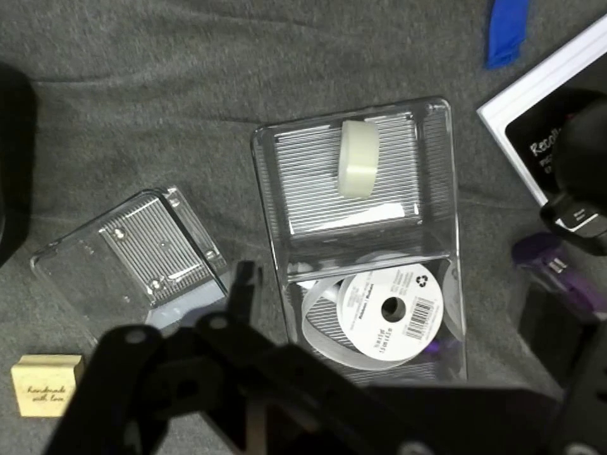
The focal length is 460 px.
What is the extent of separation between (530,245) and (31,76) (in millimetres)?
396

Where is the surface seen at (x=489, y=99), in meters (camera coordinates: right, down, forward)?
(0.138, -0.095, 0.345)

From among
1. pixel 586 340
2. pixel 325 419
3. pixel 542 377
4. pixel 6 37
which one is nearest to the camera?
pixel 325 419

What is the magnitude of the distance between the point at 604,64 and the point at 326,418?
0.35 metres

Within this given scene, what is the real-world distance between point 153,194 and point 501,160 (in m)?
0.27

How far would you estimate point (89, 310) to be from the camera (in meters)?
0.40

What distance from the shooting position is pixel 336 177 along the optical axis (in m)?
0.36

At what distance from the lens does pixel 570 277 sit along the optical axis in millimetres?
338

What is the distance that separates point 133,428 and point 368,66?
305 mm

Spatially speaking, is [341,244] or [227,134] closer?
[227,134]

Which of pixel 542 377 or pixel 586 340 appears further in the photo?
pixel 542 377

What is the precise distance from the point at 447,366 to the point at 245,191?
22.4 centimetres

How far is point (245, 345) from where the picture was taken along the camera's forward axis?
0.354 feet

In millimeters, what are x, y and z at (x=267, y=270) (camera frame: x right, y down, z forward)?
(-30, 36, 388)

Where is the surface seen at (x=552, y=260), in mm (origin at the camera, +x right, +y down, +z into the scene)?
(183, 24, 341)

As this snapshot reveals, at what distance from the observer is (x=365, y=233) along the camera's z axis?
374 millimetres

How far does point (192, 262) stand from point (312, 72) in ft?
0.58

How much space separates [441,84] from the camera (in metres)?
0.34

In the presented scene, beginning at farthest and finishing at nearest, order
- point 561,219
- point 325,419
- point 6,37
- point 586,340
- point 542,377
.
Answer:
point 542,377, point 6,37, point 561,219, point 586,340, point 325,419

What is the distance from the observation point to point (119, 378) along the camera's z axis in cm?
9.5

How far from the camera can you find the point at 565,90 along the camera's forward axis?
1.078 ft

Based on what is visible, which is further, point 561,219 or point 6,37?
point 6,37

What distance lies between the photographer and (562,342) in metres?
0.13
